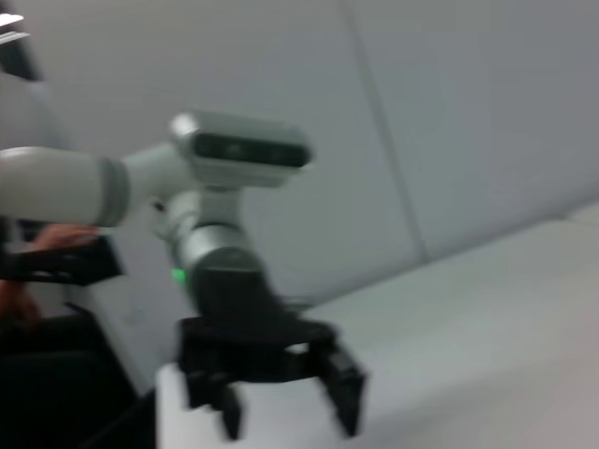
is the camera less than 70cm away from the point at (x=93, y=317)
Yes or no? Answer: No.
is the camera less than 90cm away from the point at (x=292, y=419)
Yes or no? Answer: Yes.
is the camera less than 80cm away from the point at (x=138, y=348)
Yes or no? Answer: No.
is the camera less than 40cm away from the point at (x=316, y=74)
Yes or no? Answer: No.
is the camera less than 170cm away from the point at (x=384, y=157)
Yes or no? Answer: Yes.
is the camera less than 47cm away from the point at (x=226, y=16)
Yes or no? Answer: No.
